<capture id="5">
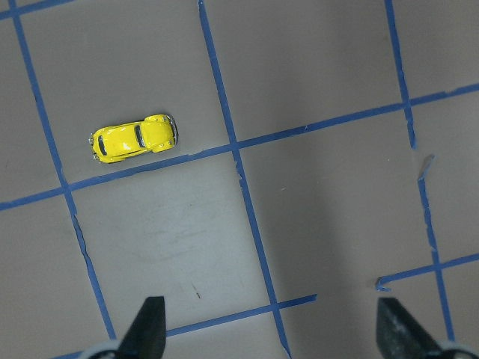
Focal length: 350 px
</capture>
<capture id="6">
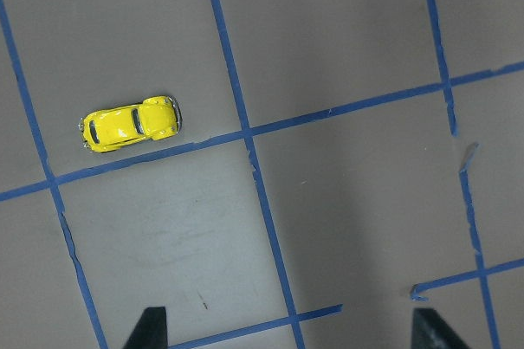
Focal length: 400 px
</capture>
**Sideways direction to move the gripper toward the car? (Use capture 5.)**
left

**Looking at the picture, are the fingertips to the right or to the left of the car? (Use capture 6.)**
right

